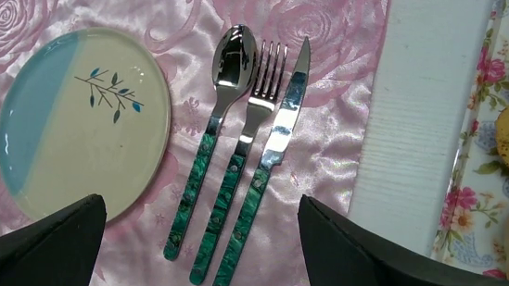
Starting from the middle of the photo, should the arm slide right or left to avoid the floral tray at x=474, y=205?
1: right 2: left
2
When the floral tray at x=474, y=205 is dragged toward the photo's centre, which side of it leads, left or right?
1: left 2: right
1
